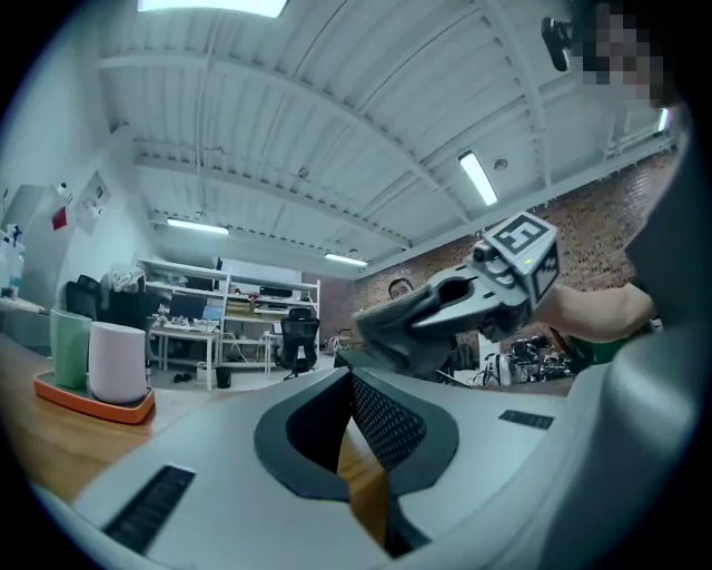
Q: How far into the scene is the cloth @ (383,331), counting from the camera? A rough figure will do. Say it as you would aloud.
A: eighteen centimetres
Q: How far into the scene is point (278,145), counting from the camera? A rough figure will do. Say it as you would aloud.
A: one hundred seventy-two centimetres
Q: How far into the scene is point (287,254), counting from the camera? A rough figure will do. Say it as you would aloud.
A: four hundred seventy-six centimetres
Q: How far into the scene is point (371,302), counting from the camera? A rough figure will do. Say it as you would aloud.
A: five hundred fifty-four centimetres
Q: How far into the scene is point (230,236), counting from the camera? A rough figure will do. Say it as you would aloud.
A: three hundred forty-four centimetres
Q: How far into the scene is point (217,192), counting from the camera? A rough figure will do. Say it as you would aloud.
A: two hundred thirty centimetres
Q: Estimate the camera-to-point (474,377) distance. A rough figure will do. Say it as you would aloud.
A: two hundred sixty-one centimetres
